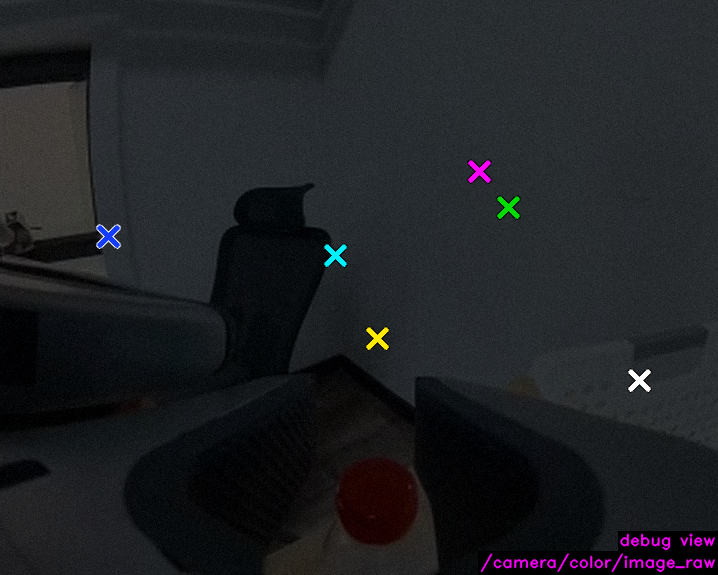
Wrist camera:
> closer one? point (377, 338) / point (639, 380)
point (639, 380)
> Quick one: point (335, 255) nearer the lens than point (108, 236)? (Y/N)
N
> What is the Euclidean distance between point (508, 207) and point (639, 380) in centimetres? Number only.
68.2
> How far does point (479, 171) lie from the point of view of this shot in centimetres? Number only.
82.7
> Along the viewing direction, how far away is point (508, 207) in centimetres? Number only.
78.7
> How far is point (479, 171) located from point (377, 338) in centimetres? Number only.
91.2
